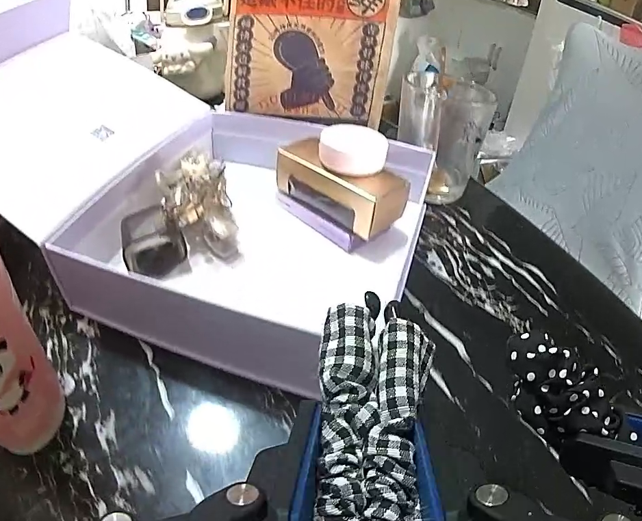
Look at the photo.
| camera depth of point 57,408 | 19.8 cm |
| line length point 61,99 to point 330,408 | 35.6 cm |
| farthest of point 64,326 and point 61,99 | point 61,99 |
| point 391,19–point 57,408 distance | 39.7 cm |
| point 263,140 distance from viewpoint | 38.9 cm |
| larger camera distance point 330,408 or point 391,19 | point 391,19 |
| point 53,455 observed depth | 18.5 cm |
